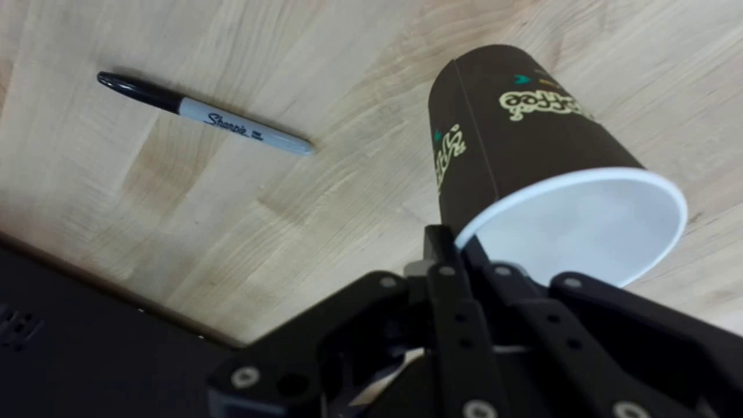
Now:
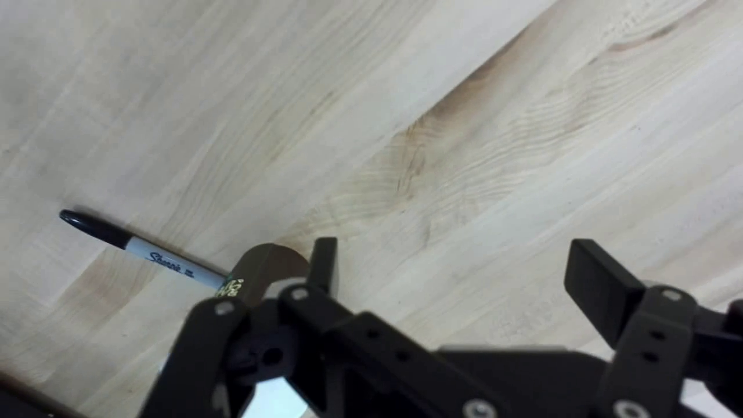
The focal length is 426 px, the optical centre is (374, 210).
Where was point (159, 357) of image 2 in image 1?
[237, 245]
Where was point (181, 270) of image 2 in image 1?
[247, 133]
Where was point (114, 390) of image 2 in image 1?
[196, 283]
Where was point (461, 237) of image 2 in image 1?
[604, 55]
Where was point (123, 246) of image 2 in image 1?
[176, 110]
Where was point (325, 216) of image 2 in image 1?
[418, 43]
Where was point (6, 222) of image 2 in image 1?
[44, 95]
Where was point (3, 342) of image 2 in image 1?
[79, 239]
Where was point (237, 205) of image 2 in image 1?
[303, 40]
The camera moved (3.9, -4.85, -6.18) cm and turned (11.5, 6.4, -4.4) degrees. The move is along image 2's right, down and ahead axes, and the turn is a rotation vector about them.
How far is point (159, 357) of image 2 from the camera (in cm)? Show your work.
Match in image 1: (237, 245)
Lens distortion: small
Without the rotation = (237, 245) rotated by (-11.5, -6.4, 4.4) degrees = (170, 324)
Disparity in y = 324 − 357 = -33 px
Pixels from centre = 324 − 210 = 114 px
Depth = (focal length × move down − pixels from centre × move ahead) / disparity = (426 × (-4.85) − 114 × (-6.18)) / (-33) = (-2066.1 − (-704.52)) / (-33) = -1361.58 / (-33) = 41.3 cm
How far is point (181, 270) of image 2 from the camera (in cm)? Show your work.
Match in image 1: (247, 133)
Lens distortion: small
Without the rotation = (247, 133) rotated by (-11.5, -6.4, 4.4) degrees = (199, 206)
Disparity in y = 206 − 270 = -64 px
Pixels from centre = 206 − 210 = -4 px
Depth = (focal length × move down − pixels from centre × move ahead) / disparity = (426 × (-4.85) − (-4) × (-6.18)) / (-64) = (-2066.1 − 24.72) / (-64) = -2090.82 / (-64) = 32.7 cm
